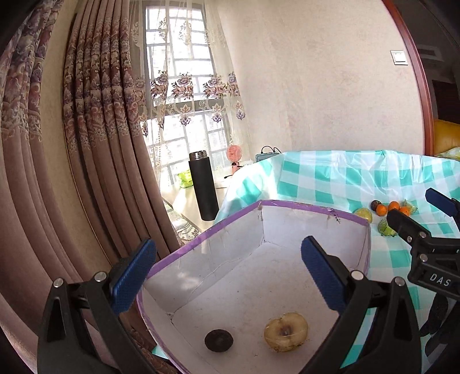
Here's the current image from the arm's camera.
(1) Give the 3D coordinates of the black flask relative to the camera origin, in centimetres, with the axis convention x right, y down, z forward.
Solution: [-8.6, -6.9, 51.3]
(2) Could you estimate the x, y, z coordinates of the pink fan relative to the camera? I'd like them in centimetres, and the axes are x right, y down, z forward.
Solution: [2.1, -19.4, 89.4]
